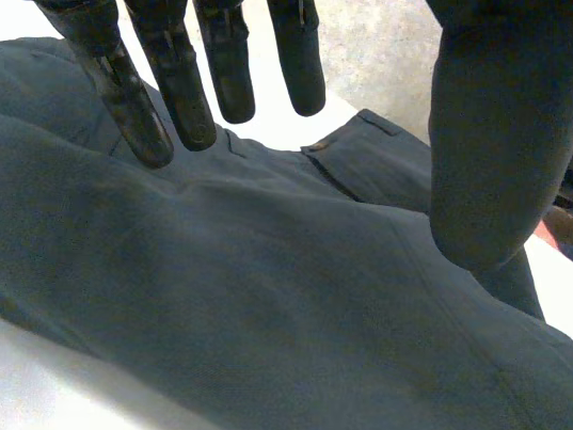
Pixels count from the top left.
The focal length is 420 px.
Q1. Camera distance of point (396, 78)?
A1. 115.8 cm

Q2. Camera distance of point (399, 84)?
A2. 118.4 cm

Q3. Camera distance of point (325, 67)?
A3. 98.9 cm

